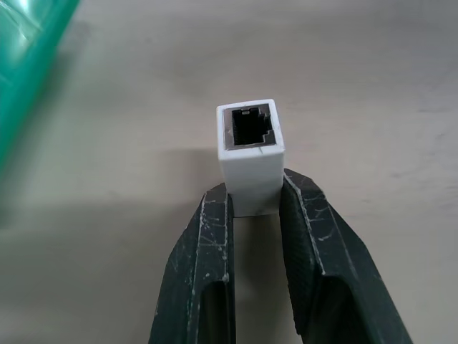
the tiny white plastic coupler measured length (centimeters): 4
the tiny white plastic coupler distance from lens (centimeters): 8
